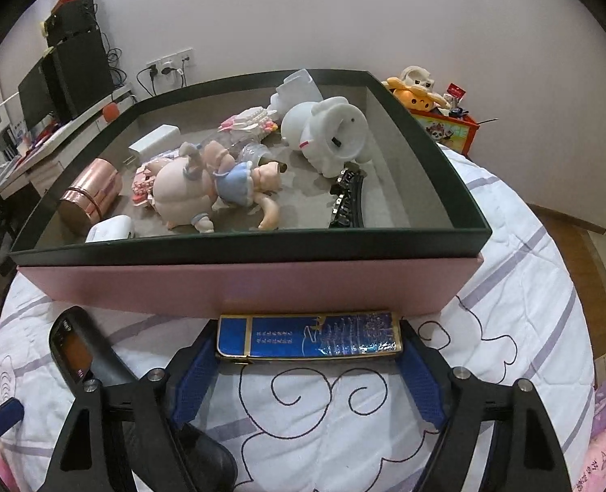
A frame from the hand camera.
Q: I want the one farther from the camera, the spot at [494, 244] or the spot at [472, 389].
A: the spot at [494, 244]
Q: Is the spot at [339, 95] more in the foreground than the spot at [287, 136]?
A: no
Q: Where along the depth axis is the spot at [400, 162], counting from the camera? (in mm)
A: 151 mm
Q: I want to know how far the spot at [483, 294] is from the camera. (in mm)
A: 115 mm
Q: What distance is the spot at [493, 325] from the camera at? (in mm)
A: 103 mm
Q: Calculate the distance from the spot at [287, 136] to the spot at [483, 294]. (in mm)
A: 168 mm
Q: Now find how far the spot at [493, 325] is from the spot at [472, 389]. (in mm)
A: 66 mm
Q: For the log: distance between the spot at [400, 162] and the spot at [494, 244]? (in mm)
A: 87 mm
